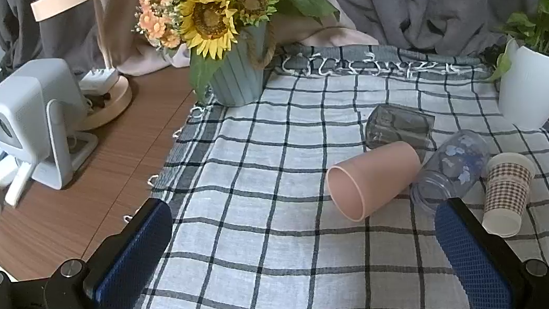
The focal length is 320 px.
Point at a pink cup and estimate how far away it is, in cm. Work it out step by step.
Position in the image: (369, 180)
Edges: (364, 152), (386, 203)
Apparent span = √((386 - 364)² + (203 - 152)²) = 56 px
True span ≈ 6.5 cm
Distance from the camera = focal length × true span / apparent span = 320 × 6.5 / 56 = 37.1 cm
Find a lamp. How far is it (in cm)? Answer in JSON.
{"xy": [104, 81], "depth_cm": 59.9}
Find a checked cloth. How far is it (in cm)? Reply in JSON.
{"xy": [270, 298], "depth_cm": 29.6}
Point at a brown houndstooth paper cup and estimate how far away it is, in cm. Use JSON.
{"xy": [511, 173], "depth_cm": 33.2}
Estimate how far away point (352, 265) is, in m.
0.324
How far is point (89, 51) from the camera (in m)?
0.739
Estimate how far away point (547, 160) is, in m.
0.414
